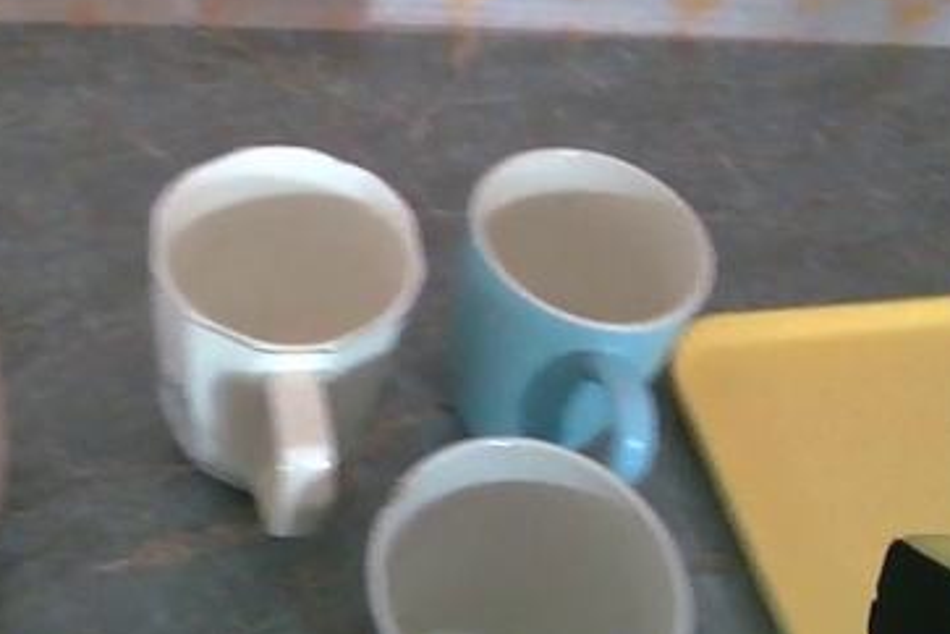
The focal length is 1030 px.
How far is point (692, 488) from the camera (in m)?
0.405
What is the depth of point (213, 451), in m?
0.345
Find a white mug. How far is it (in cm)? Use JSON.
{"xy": [286, 255], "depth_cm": 34.6}
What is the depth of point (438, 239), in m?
0.483
